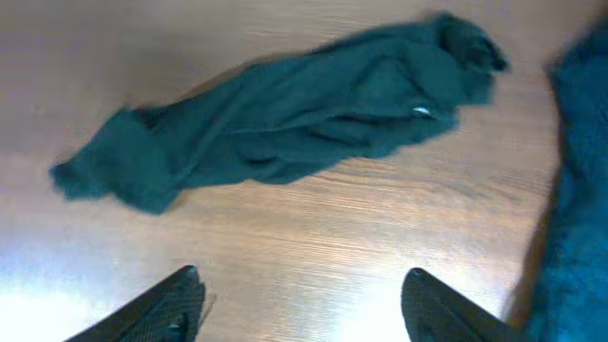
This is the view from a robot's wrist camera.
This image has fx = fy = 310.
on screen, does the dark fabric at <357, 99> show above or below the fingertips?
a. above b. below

a

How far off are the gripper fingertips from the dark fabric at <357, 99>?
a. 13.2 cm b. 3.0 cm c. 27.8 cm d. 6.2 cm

c

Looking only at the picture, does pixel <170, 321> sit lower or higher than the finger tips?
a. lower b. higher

a

